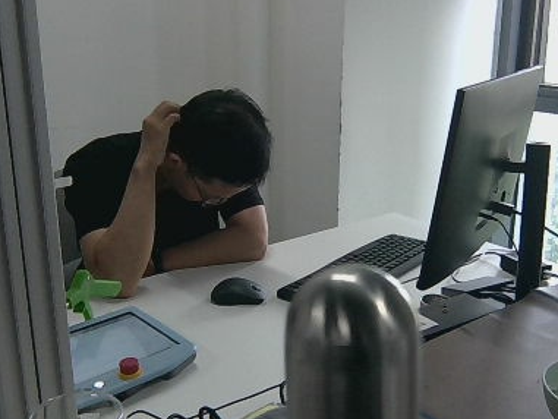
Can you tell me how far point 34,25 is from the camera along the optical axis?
520 mm

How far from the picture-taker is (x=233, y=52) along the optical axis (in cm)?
271.0

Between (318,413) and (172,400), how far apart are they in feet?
3.130

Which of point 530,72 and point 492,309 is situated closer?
point 492,309

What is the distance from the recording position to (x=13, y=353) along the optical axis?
57.3 centimetres

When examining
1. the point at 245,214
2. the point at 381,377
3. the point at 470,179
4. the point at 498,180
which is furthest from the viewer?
the point at 245,214

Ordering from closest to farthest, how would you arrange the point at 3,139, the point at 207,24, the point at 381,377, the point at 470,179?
1. the point at 381,377
2. the point at 3,139
3. the point at 470,179
4. the point at 207,24

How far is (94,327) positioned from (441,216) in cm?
62.4

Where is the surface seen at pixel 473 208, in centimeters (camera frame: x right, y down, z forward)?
(32.7, -0.1, 113.4)

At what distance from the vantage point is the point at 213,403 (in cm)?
100.5

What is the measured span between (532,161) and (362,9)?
137.9cm

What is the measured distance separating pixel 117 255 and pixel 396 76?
1.565m

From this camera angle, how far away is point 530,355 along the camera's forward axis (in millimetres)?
928

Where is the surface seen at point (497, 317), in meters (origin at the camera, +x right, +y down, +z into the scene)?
(0.337, 0.166, 1.043)

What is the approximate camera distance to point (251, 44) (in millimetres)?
2629

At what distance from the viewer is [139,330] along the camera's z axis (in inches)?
46.54

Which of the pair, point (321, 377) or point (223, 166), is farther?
point (223, 166)

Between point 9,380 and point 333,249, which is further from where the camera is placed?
point 333,249

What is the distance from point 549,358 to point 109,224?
92.3cm

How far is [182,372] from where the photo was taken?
1092 mm

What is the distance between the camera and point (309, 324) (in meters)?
0.108

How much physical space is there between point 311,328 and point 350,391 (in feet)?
0.037

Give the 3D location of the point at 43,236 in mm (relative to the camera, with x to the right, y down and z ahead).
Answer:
(-192, 22, 562)
